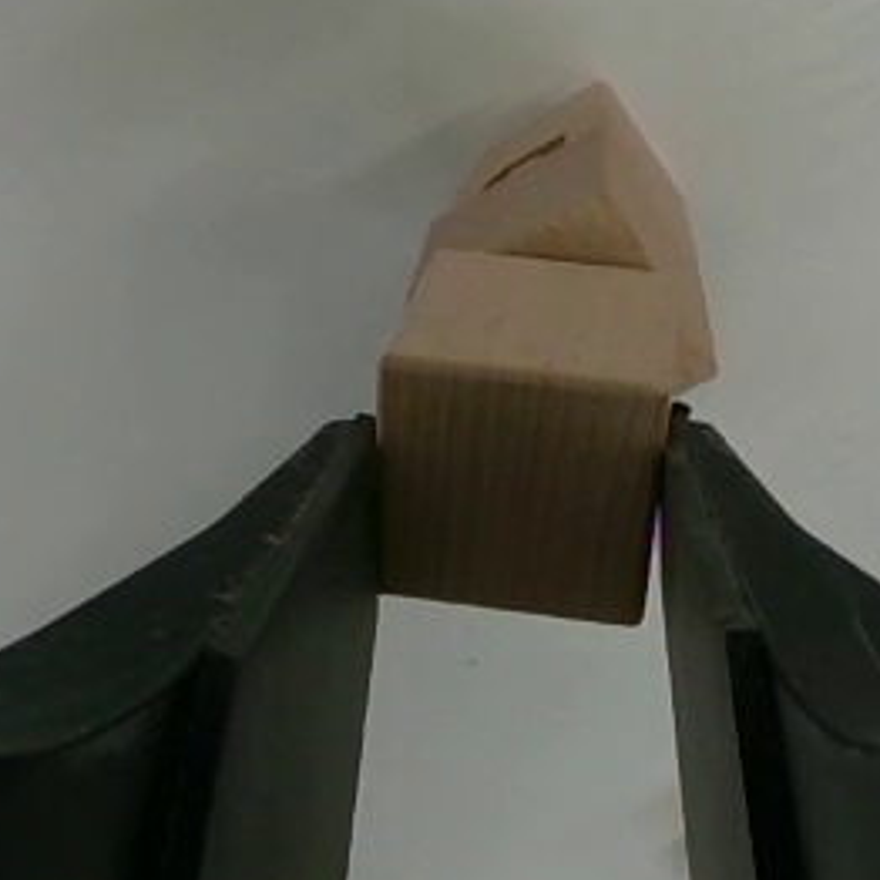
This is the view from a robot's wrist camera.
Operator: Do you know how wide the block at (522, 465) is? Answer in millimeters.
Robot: Approximately 28 mm.
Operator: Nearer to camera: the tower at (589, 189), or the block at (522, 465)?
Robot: The block.
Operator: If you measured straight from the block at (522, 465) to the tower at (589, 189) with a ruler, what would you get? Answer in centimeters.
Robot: Straight line: 4 cm.
